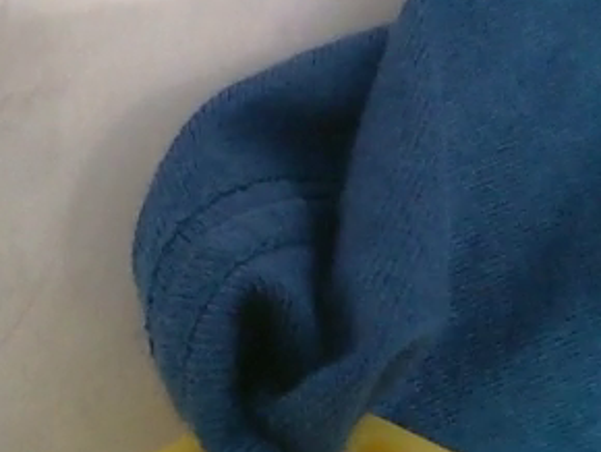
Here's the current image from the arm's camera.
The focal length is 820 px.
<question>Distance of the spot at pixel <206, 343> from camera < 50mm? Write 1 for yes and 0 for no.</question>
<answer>0</answer>
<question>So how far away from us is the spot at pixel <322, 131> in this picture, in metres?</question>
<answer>0.094m</answer>
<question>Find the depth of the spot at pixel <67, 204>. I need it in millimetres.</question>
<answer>87mm</answer>
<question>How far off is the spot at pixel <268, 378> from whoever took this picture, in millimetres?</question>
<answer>83mm</answer>
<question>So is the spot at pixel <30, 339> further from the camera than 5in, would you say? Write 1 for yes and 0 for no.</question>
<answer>0</answer>
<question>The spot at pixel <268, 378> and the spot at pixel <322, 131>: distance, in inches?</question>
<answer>1.1in</answer>
